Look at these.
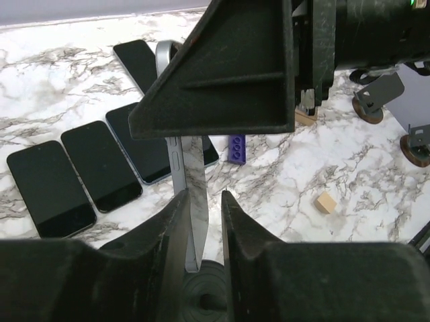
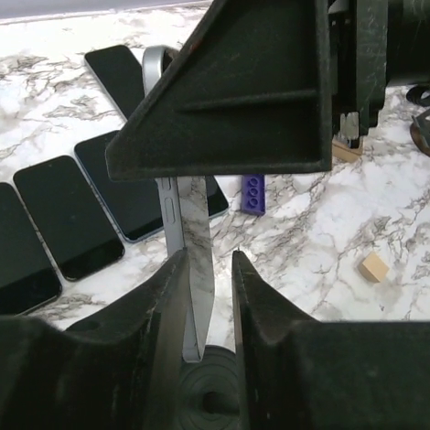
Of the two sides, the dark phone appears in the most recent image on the left.
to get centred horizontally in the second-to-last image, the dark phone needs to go right.
